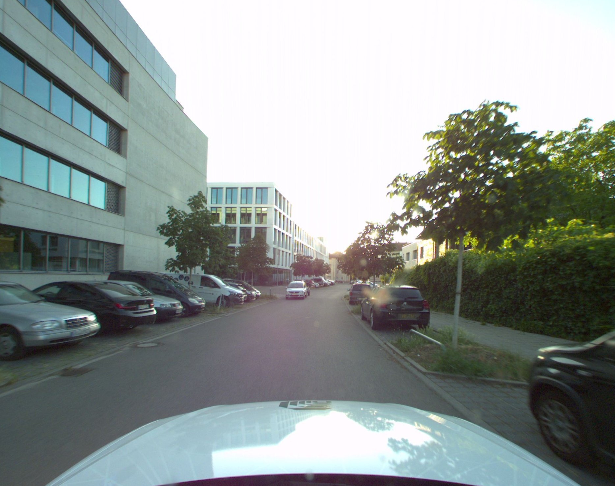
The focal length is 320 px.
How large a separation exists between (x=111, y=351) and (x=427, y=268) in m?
15.2

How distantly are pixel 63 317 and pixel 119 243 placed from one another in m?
14.3

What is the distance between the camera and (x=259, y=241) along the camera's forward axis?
29.4m

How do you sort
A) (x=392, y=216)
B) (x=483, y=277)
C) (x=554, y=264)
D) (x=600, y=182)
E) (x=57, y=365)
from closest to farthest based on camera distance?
(x=57, y=365) → (x=392, y=216) → (x=554, y=264) → (x=483, y=277) → (x=600, y=182)

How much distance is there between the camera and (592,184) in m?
16.6

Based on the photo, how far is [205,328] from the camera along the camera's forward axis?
10.5 m

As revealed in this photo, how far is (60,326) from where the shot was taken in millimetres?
6105

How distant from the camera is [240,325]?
1128 centimetres

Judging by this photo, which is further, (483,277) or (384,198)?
(483,277)

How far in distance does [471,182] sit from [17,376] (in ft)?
25.6

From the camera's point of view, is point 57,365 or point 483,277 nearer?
point 57,365

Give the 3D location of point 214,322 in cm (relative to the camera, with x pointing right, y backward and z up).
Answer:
(-367, -1230, -309)

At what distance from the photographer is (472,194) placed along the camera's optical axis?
19.0 feet

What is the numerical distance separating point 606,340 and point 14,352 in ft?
27.2

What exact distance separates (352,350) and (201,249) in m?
13.1

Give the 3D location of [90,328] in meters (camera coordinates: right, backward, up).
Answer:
(-4.75, -6.76, -1.86)

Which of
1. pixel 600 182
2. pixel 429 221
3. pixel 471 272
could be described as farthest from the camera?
pixel 600 182

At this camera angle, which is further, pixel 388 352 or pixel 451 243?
pixel 451 243

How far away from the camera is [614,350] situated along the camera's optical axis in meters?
2.17

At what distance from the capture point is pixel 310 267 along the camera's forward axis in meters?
53.7

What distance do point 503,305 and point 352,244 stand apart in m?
7.94

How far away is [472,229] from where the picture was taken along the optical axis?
21.5ft

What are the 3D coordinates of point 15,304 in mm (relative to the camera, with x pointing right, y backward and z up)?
(-5988, -6348, -1250)
